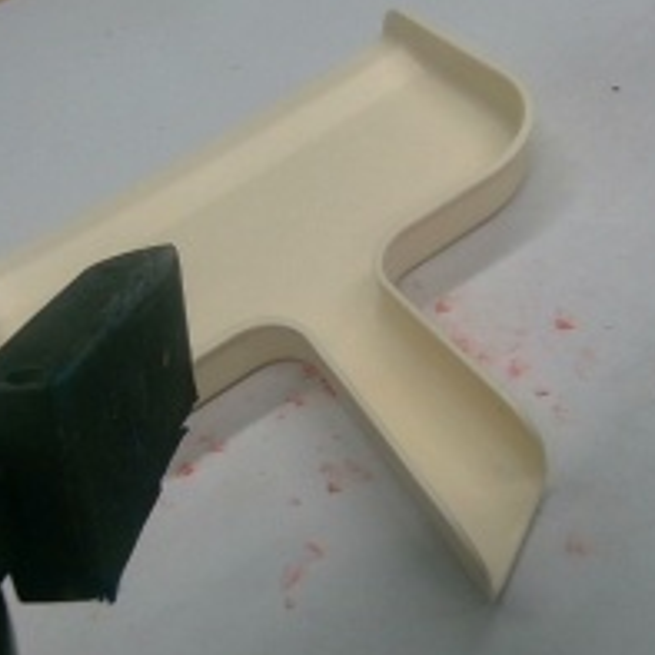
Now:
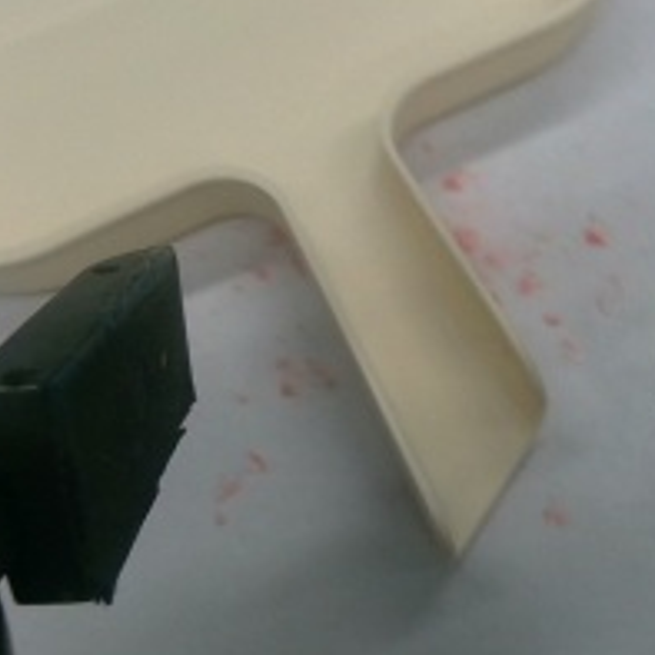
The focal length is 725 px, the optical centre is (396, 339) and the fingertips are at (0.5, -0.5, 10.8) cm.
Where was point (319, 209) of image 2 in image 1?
[339, 337]
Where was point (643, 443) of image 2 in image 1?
[639, 475]
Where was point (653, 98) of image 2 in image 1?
[589, 216]
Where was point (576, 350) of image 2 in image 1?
[566, 411]
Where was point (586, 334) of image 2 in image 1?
[572, 397]
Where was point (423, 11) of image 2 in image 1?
[397, 187]
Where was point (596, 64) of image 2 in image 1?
[538, 201]
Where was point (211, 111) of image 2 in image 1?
[245, 286]
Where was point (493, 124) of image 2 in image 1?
[466, 257]
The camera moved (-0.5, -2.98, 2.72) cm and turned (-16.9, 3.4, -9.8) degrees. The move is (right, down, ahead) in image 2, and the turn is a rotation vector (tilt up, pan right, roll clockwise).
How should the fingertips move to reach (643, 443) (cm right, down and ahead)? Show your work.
Match in image 1: (639, 475)
Lens distortion: small
Without the rotation = (639, 475) rotated by (16.9, -3.4, 9.8) degrees = (580, 294)
Parallax in y = 294 − 443 = -149 px
Pixels from centre = 294 − 339 = -45 px
Depth = (focal length × move down − pixels from centre × move ahead) ÷ parallax = (725 × (-2.98) − (-45) × 2.72) ÷ (-149) = (-2160.5 − (-122.4)) ÷ (-149) = -2038.1 ÷ (-149) = 13.7 cm
Right of the camera = (x − centre x) × depth ÷ focal length = (643 − 396) × 13.7 ÷ 725 = 4.7 cm
Down from the camera = (y − centre y) × depth ÷ focal length = (443 − 339) × 13.7 ÷ 725 = 2.0 cm
From the fingertips = (right, down, depth) − fingertips = (4.7, 2.0, 13.7) − (0.5, -0.5, 10.8) = (4.2, 2.5, 2.9) cm
Between the fingers? no
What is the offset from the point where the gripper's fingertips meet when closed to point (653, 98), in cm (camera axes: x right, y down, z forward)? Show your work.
Match in image 1: (589, 216)
Lens distortion: small
Without the rotation = (589, 216) rotated by (16.9, -3.4, 9.8) degrees = (598, 18)
Parallax in y = 18 − 98 = -80 px
Pixels from centre = 18 − 339 = -321 px
Depth = (focal length × move down − pixels from centre × move ahead) ÷ parallax = (725 × (-2.98) − (-321) × 2.72) ÷ (-80) = (-2160.5 − (-873.12)) ÷ (-80) = -1287.38 ÷ (-80) = 16.1 cm
Right of the camera = (x − centre x) × depth ÷ focal length = (653 − 396) × 16.1 ÷ 725 = 5.7 cm
Down from the camera = (y − centre y) × depth ÷ focal length = (98 − 339) × 16.1 ÷ 725 = -5.4 cm
From the fingertips = (right, down, depth) − fingertips = (5.7, -5.4, 16.1) − (0.5, -0.5, 10.8) = (5.2, -4.9, 5.3) cm
Between the fingers? no
